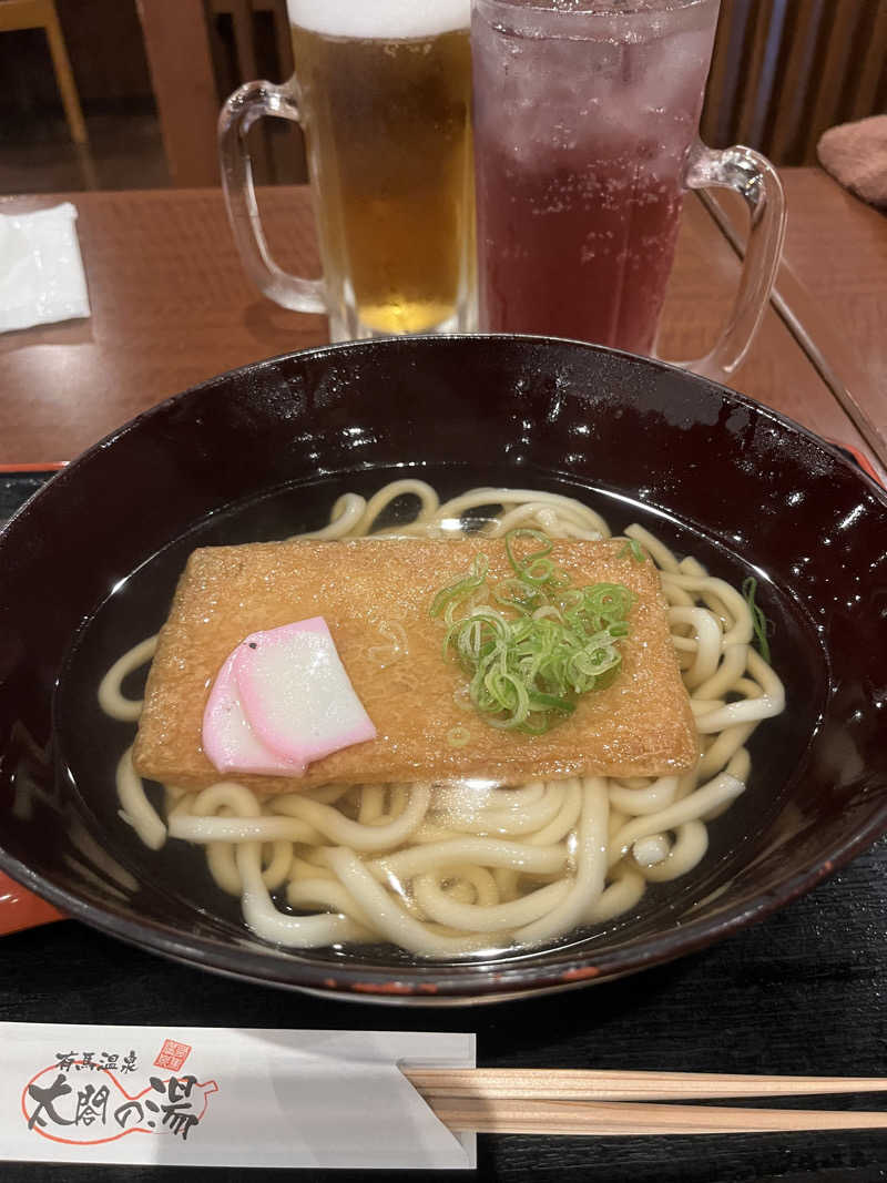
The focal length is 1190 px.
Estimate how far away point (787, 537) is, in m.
0.36
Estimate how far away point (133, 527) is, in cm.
37.5
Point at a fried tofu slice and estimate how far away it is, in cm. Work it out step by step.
Position in the image: (408, 666)
Edge pixels: (162, 642), (683, 690)
Size in pixels = √((683 - 162)² + (690 - 642)²) = 523 px
Physical size ≈ 15.2 cm
Depth = focal length · physical size / size in pixels = 1190 · 15.2 / 523 = 34.6 cm
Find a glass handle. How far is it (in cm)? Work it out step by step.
Position in the image: (756, 252)
Edge pixels: (732, 373), (746, 148)
Size in pixels = √((746 - 732)² + (373 - 148)²) = 225 px
Physical size ≈ 8.2 cm
Depth = focal length · physical size / size in pixels = 1190 · 8.2 / 225 = 43.4 cm
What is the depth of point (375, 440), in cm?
41.4
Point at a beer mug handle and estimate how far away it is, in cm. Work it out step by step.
Position in the image: (245, 193)
Edge pixels: (241, 89), (278, 302)
Size in pixels = √((278 - 241)² + (302 - 89)²) = 216 px
Physical size ≈ 8.8 cm
Depth = focal length · physical size / size in pixels = 1190 · 8.8 / 216 = 48.5 cm
